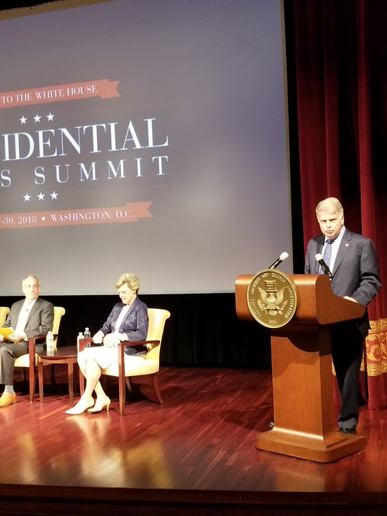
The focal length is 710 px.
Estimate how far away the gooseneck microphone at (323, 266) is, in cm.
351.6
